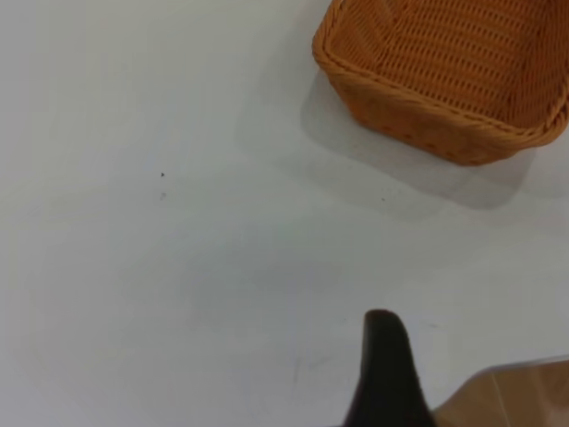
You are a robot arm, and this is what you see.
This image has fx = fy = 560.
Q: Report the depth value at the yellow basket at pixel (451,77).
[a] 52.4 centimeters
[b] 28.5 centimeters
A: [a] 52.4 centimeters
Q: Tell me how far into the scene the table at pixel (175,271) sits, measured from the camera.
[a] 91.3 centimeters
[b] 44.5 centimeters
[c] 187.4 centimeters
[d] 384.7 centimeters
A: [b] 44.5 centimeters
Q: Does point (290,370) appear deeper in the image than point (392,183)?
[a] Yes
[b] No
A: [b] No
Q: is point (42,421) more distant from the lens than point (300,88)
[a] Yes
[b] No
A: [b] No
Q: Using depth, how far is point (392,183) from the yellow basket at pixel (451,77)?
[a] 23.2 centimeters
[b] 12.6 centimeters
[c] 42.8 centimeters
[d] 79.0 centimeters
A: [b] 12.6 centimeters
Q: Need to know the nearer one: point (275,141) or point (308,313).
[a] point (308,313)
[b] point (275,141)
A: [a] point (308,313)
